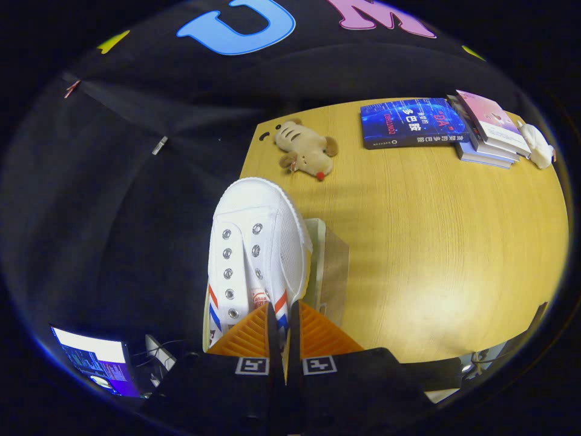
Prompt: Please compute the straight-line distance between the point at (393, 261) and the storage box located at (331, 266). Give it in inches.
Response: About 6.1 inches.

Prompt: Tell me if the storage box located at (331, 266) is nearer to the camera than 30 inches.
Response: Yep.

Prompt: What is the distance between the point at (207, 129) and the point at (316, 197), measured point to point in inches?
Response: About 28.3 inches.

